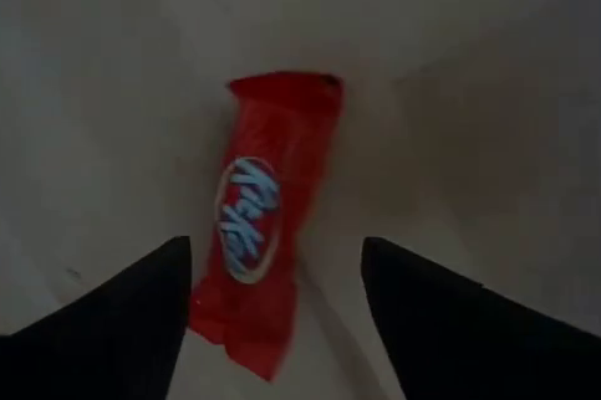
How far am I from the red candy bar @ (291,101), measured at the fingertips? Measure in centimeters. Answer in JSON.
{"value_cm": 4.1}
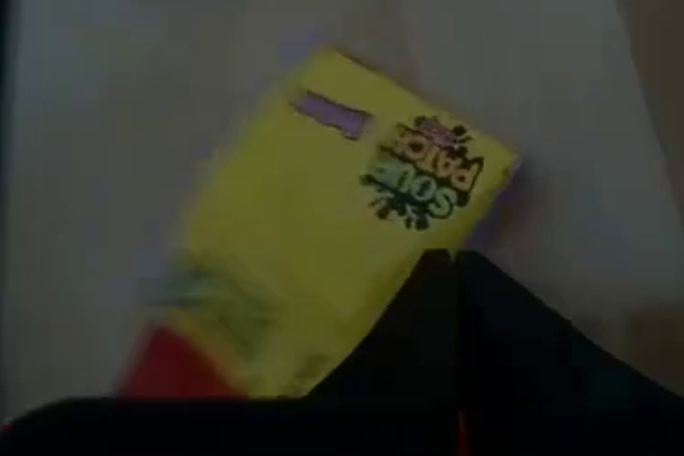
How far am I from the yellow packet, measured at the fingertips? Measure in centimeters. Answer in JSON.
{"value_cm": 3.1}
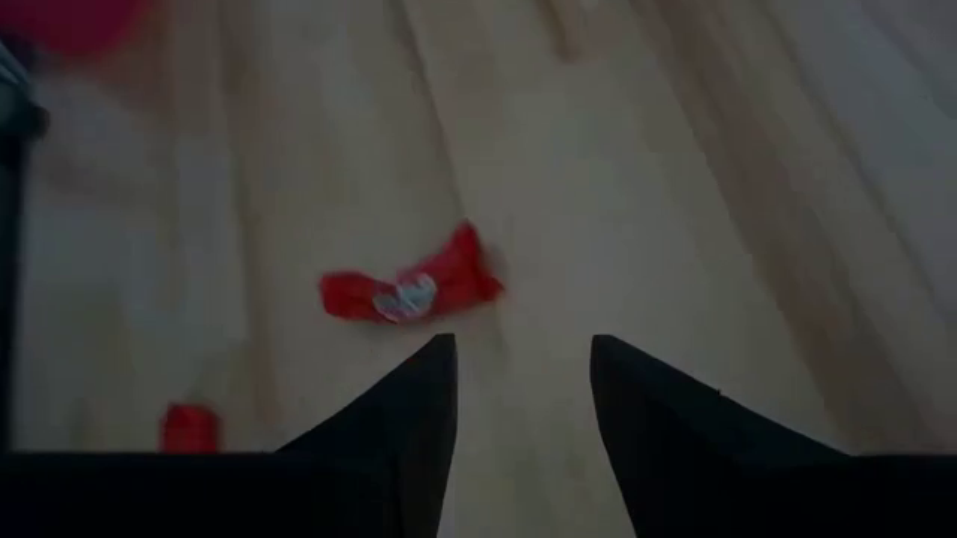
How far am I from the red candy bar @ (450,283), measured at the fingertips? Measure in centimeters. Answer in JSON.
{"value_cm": 11.7}
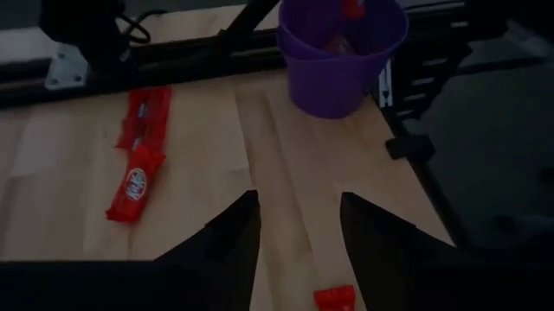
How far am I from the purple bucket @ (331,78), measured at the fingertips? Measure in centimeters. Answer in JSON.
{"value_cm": 23.7}
